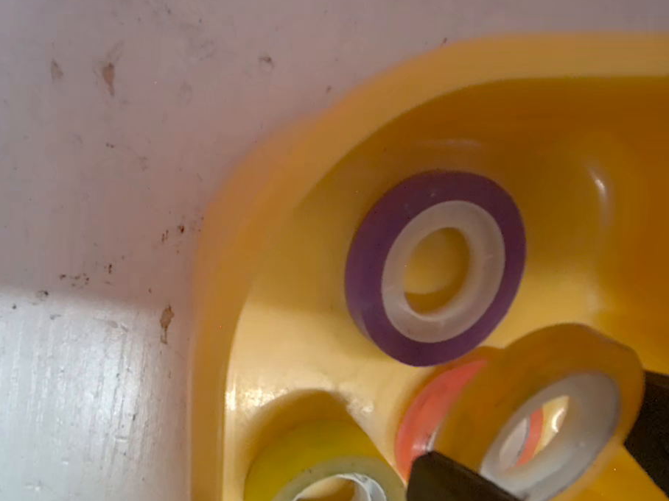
[INFO] point <297, 34> depth estimate: 133 millimetres
[INFO] Euclidean distance point <8, 118> to the tray at <206, 408>: 81 millimetres
[INFO] measured distance point <156, 46> to point <604, 8>: 125 millimetres
[INFO] camera-to-tray at <206, 408> distance: 85 millimetres
[INFO] depth offset point <604, 8> relative to point <8, 118>: 64 millimetres
[INFO] closer: point <156, 46> or point <293, 401>: point <156, 46>
[INFO] depth reading for point <515, 282>: 177 millimetres
[INFO] lens-to-point <32, 480> distance: 127 millimetres
